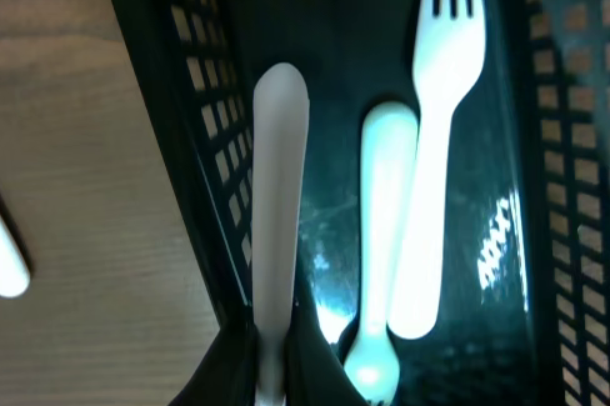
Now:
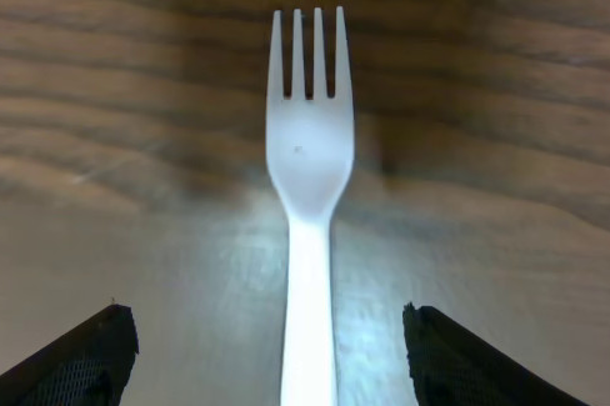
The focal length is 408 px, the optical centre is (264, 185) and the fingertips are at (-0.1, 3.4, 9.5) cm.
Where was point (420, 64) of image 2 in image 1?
out of view
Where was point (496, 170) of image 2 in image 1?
[27, 20]
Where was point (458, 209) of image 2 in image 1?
[18, 55]
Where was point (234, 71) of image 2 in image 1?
out of view
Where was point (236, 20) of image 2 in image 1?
out of view
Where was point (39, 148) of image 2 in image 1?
out of view
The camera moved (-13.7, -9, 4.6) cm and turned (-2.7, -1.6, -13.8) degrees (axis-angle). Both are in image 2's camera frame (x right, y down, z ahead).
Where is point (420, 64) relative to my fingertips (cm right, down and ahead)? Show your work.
Match in image 1: out of view, so can't triangulate
Depth ≈ 11.0 cm
Right of the camera = (x − centre x) × depth ÷ focal length = (420 − 264) × 11.0 ÷ 408 = 4.2 cm
Down from the camera = (y − centre y) × depth ÷ focal length = (64 − 185) × 11.0 ÷ 408 = -3.3 cm
From the fingertips = (right, down, depth) − fingertips = (4.2, -3.3, 11.0) − (-0.1, 3.4, 9.5) = (4.3, -6.7, 1.5) cm
Between the fingers? no
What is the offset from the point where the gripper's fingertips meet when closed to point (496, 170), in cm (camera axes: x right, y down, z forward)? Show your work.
Match in image 1: (27, 20)
Lens distortion: small
Without the rotation = (27, 20) rotated by (2.7, 1.6, 13.8) degrees = (85, -51)
Disparity in x = 85 − 496 = -411 px
Pixels from centre = 85 − 264 = -179 px
Depth = (focal length × move right − pixels from centre × move ahead) ÷ disparity = (408 × (-13.7) − (-179) × 4.6) ÷ (-411) = (-5589.6 − (-823.4)) ÷ (-411) = -4766.2 ÷ (-411) = 11.6 cm
Right of the camera = (x − centre x) × depth ÷ focal length = (496 − 264) × 11.6 ÷ 408 = 6.6 cm
Down from the camera = (y − centre y) × depth ÷ focal length = (170 − 185) × 11.6 ÷ 408 = -0.4 cm
From the fingertips = (right, down, depth) − fingertips = (6.6, -0.4, 11.6) − (-0.1, 3.4, 9.5) = (6.7, -3.8, 2.1) cm
Between the fingers? no
